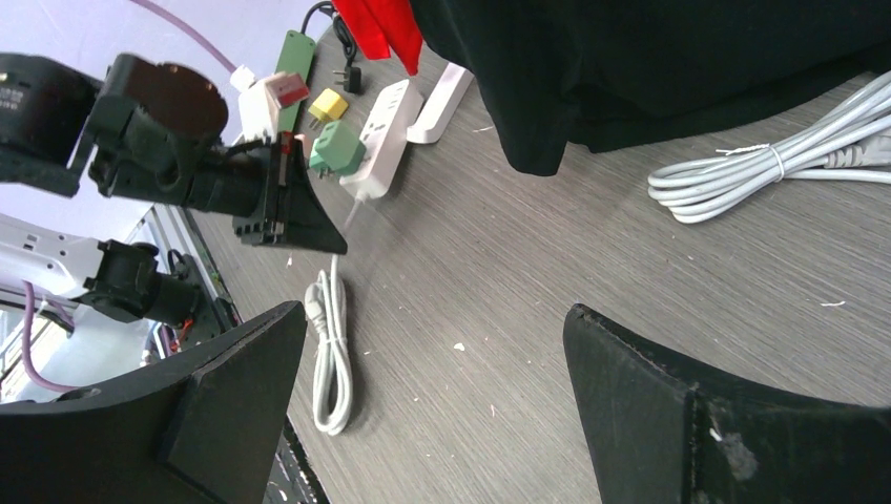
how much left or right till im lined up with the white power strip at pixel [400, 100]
left 4.1 centimetres
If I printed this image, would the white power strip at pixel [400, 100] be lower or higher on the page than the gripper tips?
higher
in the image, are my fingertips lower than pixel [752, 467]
no
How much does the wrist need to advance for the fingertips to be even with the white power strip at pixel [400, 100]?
39.6 centimetres
